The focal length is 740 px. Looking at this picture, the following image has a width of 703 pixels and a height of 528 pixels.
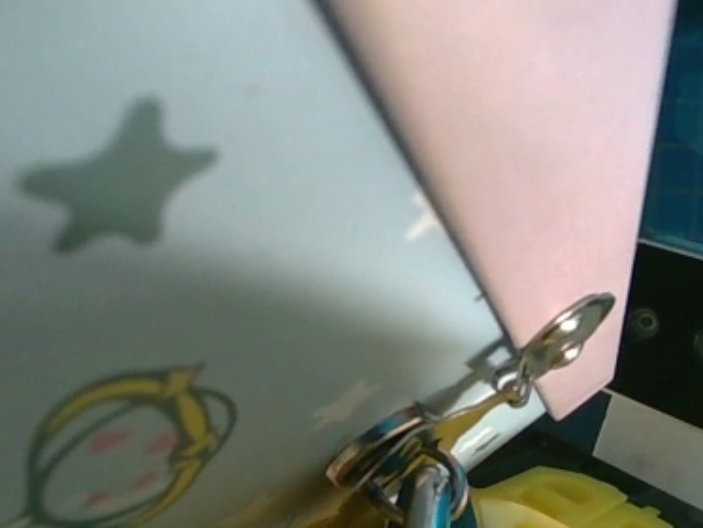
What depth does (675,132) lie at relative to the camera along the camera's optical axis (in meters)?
0.586

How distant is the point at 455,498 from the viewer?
0.075m

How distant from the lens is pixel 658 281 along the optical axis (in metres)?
0.178

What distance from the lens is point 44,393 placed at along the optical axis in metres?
0.046

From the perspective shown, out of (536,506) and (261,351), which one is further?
(536,506)

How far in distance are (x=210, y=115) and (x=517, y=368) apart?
56 mm

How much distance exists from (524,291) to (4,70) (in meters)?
0.052

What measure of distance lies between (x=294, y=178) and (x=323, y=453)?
3.7 centimetres

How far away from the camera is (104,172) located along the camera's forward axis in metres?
0.038

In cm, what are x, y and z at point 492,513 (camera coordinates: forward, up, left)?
(8.4, -2.9, -1.7)

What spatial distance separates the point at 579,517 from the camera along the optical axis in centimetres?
14.7

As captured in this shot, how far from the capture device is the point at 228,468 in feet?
0.210

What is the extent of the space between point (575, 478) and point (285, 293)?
0.136 m

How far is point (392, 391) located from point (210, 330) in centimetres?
2.5

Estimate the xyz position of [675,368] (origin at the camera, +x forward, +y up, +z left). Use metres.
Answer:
(0.176, -0.026, -0.081)

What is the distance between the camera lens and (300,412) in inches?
2.51

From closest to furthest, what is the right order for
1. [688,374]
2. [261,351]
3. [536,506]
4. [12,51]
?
1. [12,51]
2. [261,351]
3. [536,506]
4. [688,374]

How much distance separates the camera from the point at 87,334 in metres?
0.044

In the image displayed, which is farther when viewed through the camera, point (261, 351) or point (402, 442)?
point (402, 442)

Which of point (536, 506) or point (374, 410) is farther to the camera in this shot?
point (536, 506)

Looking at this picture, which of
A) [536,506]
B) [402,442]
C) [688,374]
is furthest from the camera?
[688,374]

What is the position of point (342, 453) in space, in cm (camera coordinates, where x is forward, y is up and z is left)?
(7.5, -1.9, 0.1)

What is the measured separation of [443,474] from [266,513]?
0.061ft
